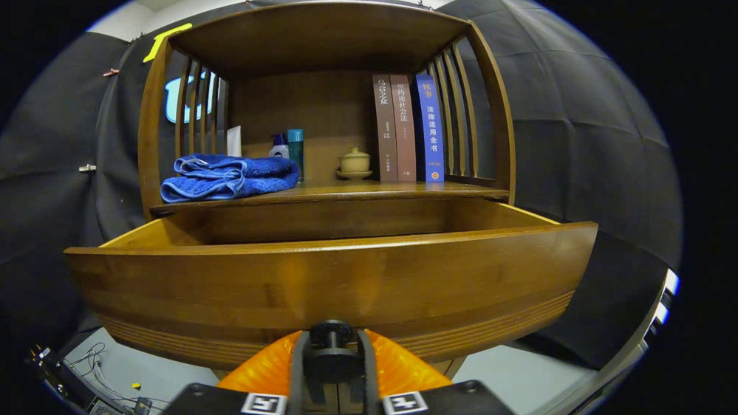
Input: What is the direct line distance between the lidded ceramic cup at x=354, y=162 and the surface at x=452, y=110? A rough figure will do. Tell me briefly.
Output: 256 mm or so.
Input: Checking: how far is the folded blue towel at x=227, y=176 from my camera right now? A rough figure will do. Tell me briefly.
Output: Approximately 272 mm.
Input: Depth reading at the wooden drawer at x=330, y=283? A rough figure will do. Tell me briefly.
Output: Depth: 127 mm.
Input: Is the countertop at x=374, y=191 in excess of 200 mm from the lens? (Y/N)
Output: Y
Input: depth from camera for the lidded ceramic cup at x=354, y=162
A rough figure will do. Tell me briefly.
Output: It's about 528 mm away.
